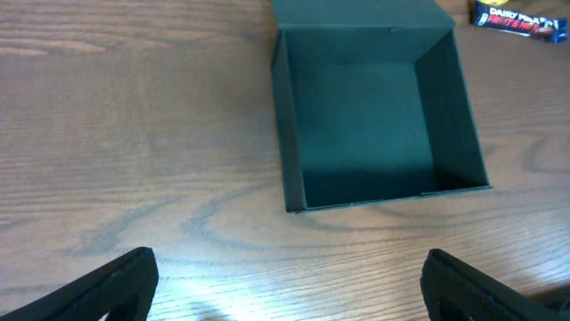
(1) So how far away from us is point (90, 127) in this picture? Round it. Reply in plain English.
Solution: 31 cm from the camera.
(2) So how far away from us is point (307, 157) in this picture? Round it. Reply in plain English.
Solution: 35 cm from the camera.
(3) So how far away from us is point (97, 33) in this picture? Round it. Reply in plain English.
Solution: 33 cm from the camera.
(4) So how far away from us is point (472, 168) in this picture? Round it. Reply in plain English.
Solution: 31 cm from the camera.
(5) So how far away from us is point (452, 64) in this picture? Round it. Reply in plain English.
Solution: 32 cm from the camera.
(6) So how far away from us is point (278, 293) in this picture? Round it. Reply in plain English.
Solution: 31 cm from the camera.
